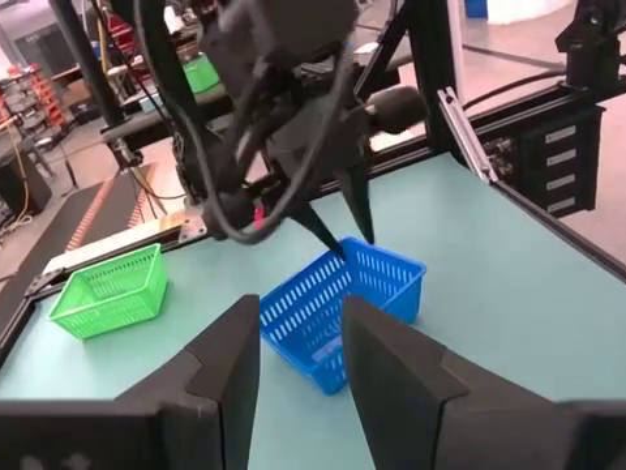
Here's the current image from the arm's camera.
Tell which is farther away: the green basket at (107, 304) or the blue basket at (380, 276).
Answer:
I think the green basket.
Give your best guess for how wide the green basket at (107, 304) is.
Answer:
Just about 6.6 inches.
